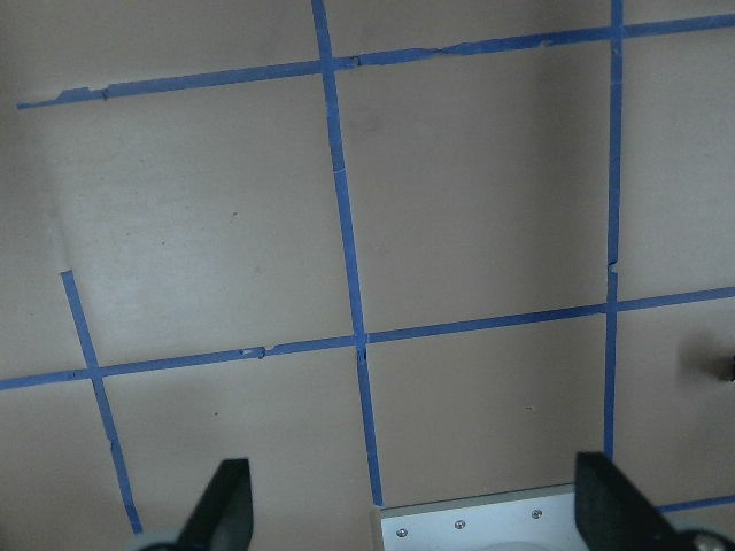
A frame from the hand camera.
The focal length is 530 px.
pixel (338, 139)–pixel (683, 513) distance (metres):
0.54
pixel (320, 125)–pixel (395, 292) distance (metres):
0.16
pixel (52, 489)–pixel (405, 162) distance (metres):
0.47
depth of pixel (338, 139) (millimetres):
445
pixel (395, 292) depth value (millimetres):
486
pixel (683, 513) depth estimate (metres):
0.57
